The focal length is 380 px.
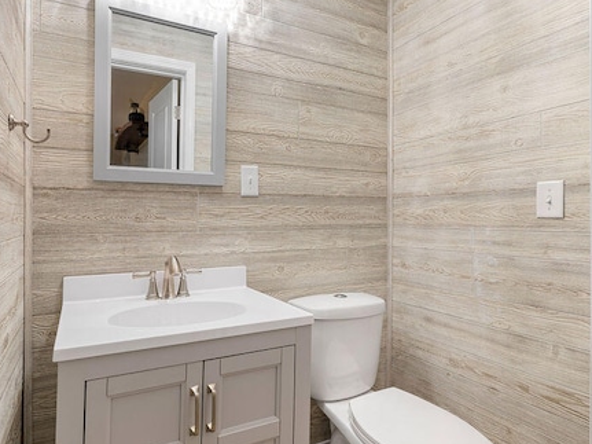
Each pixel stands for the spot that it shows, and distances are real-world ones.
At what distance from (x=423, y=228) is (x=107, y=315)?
1.32 meters

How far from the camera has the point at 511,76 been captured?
4.68ft

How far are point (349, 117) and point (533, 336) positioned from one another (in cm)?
112

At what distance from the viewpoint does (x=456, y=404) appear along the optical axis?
5.20ft

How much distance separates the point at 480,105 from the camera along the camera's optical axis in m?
1.53

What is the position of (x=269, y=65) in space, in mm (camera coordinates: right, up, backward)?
(-117, 652, -1582)

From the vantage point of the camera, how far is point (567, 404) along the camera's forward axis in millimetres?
1258

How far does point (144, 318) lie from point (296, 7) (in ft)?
4.65

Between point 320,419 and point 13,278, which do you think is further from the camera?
point 320,419

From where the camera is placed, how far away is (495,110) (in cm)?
147

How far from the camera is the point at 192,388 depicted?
0.95 meters

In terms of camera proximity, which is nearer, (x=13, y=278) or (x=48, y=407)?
(x=13, y=278)

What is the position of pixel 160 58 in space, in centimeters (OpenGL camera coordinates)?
(-50, 59, -134)

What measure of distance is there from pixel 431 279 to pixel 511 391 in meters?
0.48

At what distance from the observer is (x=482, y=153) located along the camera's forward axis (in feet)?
4.95

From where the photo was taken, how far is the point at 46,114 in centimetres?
114

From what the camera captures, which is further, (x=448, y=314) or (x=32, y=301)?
(x=448, y=314)

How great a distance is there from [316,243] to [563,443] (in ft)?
3.43

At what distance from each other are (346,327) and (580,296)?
0.73m

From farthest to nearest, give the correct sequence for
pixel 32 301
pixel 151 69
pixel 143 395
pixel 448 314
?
pixel 448 314
pixel 151 69
pixel 32 301
pixel 143 395

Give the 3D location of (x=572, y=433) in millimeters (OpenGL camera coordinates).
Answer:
(834, -648, -1243)

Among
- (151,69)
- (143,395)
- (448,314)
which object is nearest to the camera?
(143,395)
